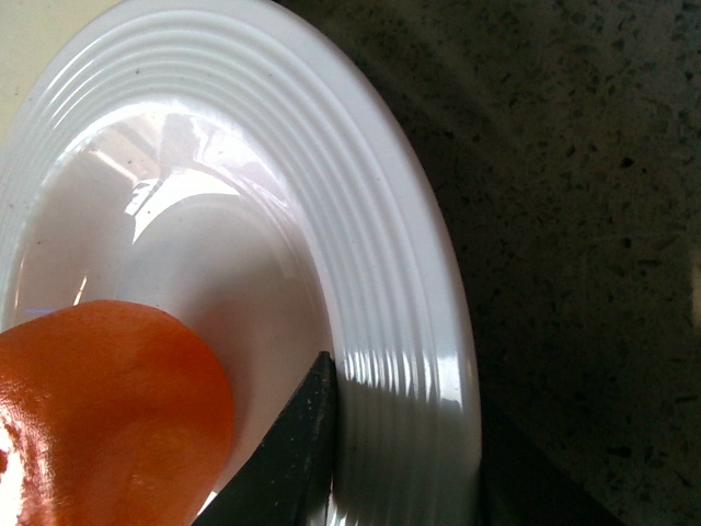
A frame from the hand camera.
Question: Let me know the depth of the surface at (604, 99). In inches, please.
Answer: 3.3

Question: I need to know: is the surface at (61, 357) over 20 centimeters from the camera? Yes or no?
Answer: no

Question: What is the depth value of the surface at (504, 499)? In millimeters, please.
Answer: 63

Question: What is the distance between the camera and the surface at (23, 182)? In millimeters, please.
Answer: 158

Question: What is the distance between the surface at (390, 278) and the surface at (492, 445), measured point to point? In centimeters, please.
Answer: 3.2

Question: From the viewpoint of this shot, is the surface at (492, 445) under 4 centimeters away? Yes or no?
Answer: no

